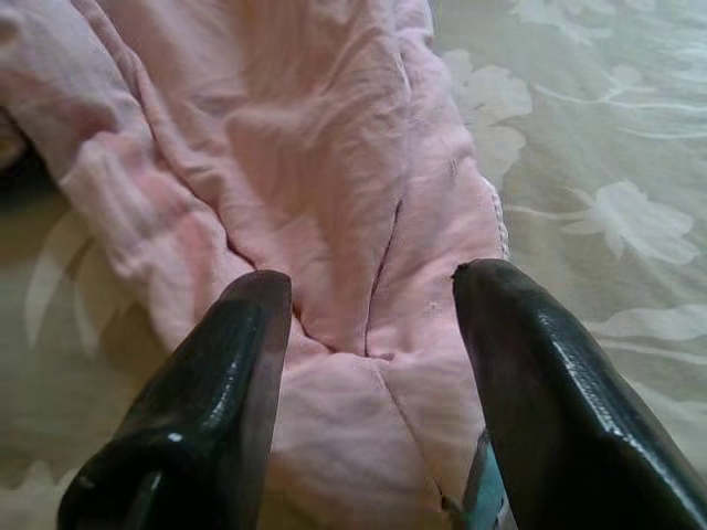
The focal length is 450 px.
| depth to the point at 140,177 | 149 mm. |
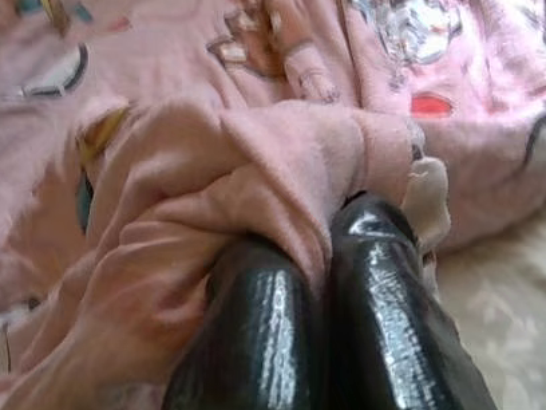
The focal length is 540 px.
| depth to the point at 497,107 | 568 mm. |
